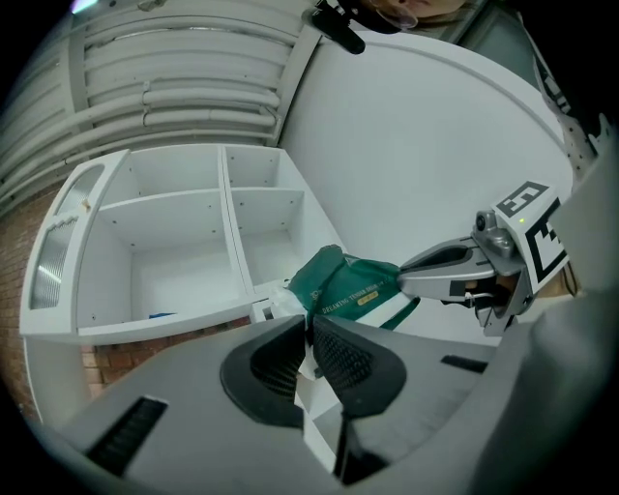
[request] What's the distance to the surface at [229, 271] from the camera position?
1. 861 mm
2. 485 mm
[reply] 2.
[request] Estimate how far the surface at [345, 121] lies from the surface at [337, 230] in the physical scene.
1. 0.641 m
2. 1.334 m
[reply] 1.
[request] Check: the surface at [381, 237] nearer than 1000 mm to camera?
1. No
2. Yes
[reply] 2.
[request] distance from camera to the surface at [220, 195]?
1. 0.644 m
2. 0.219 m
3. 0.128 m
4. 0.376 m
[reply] 4.
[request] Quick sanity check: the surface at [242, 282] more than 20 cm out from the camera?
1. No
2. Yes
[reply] 2.
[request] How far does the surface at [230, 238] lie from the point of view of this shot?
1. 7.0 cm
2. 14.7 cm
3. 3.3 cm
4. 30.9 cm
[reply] 4.
